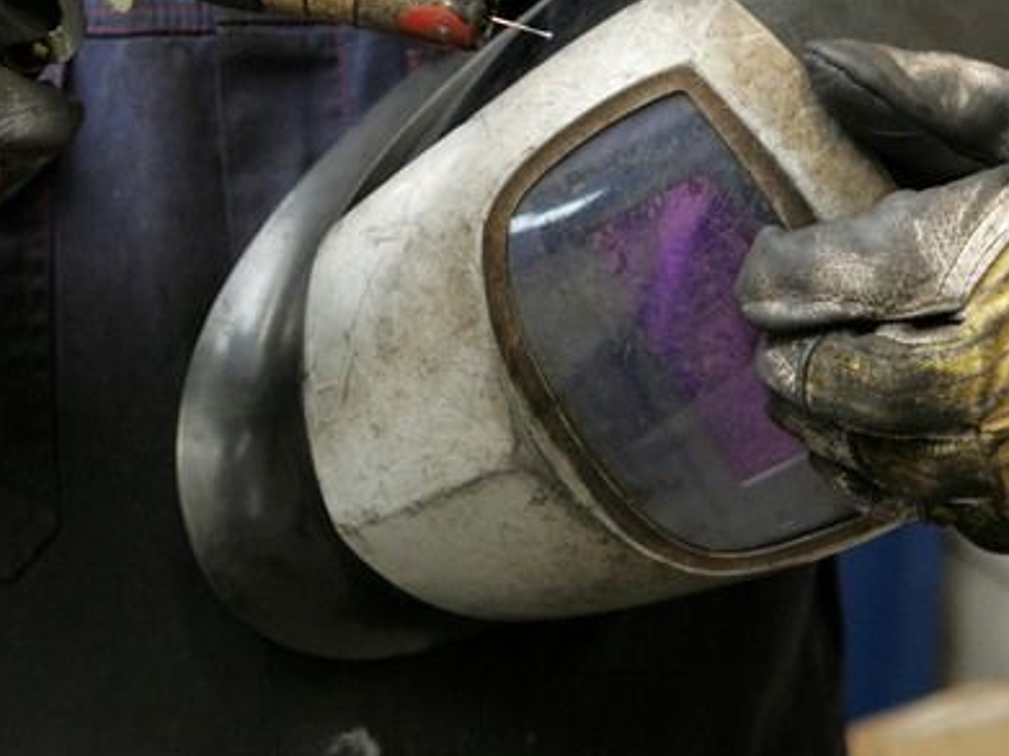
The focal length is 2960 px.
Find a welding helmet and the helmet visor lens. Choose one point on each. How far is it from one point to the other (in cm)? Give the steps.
Welding helmet: pixel (605, 236), depth ≈ 90.2 cm
Helmet visor lens: pixel (661, 331), depth ≈ 90.5 cm
Gap across the image ≈ 3.4 cm
Depth gap = 90.5 - 90.2 = 0.3 cm
Total distance = √(gap across the image² + depth gap²) = √(3.4² + 0.3²) = 3.4 cm
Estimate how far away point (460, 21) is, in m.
0.897
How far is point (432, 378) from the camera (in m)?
0.922
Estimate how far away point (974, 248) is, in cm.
85.1
